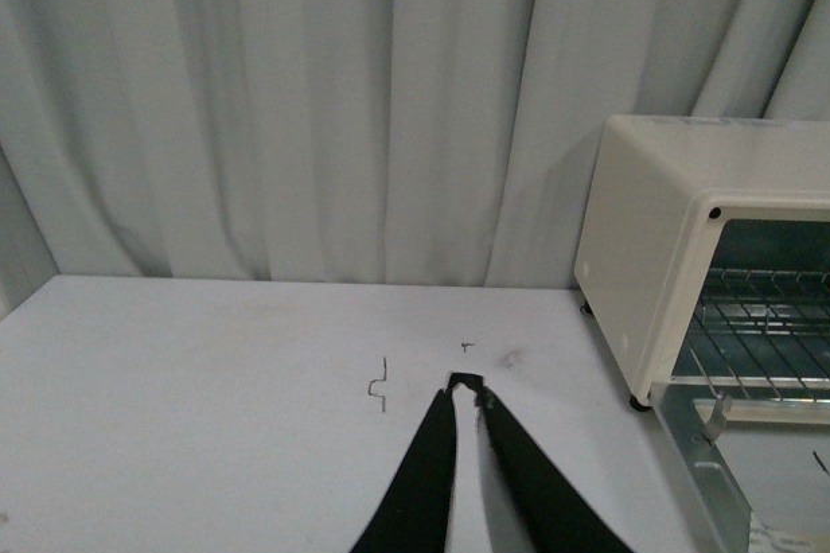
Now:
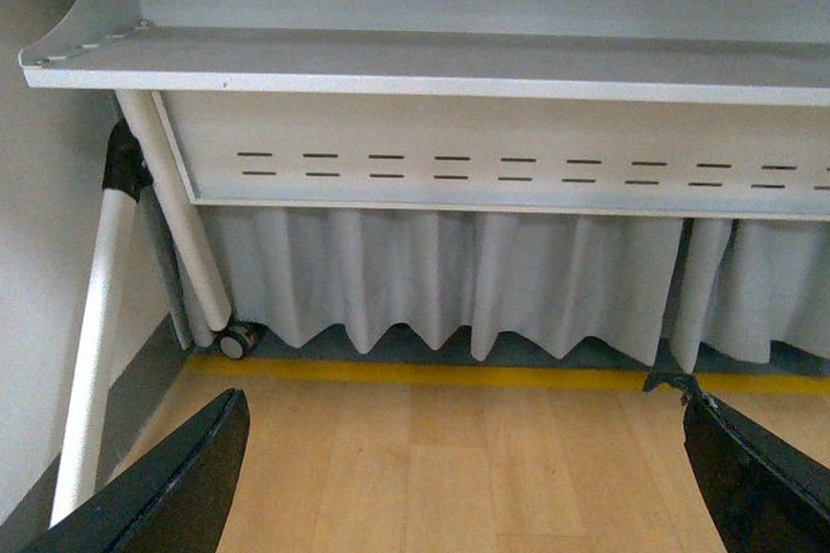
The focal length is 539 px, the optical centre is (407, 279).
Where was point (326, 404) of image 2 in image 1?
hidden
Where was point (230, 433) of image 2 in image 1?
on the gripper
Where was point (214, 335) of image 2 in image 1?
hidden
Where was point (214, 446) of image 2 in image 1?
on the gripper
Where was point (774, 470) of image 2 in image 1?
on the gripper
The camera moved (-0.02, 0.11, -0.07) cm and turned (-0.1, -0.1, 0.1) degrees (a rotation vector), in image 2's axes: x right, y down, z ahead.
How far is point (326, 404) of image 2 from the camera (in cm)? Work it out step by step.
Match in image 1: hidden, so can't triangulate
Depth ≈ 85.8 cm
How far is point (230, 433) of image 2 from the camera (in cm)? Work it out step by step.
Match in image 1: it moves with the camera, so can't triangulate
Depth ≈ 9.1 cm
